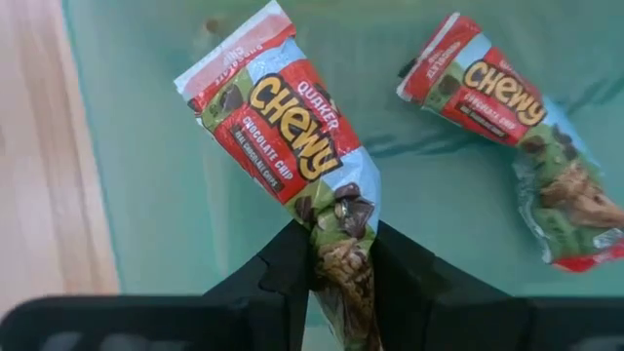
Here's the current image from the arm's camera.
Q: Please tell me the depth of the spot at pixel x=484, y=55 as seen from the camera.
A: About 0.128 metres.
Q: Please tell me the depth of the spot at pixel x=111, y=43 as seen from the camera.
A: About 0.176 metres.
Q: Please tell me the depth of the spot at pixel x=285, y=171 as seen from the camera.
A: About 0.089 metres.
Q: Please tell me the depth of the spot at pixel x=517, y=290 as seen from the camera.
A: About 0.160 metres.
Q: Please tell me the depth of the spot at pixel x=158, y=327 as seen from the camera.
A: About 0.034 metres.
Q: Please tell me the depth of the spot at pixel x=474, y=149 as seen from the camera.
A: About 0.158 metres.
